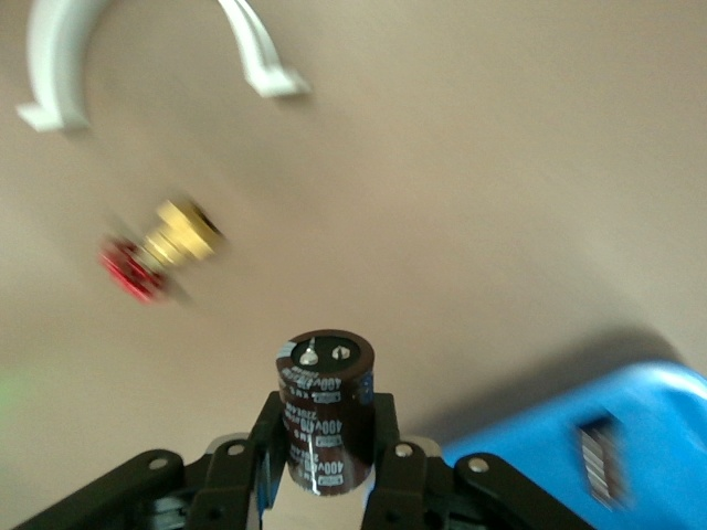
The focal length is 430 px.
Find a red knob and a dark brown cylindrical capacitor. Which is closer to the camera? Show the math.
Red knob: pixel (135, 272), depth ≈ 31.1 cm
Dark brown cylindrical capacitor: pixel (324, 411), depth ≈ 12.7 cm
Depths: 12.7 < 31.1
Answer: dark brown cylindrical capacitor
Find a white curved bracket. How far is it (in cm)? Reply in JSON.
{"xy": [61, 65], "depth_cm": 29.0}
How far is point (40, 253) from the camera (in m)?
0.359
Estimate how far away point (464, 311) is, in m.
0.306
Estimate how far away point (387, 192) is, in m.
0.288
